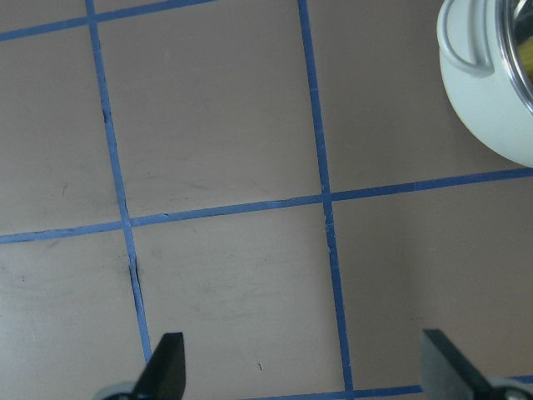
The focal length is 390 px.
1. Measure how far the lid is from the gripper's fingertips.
26.5 cm
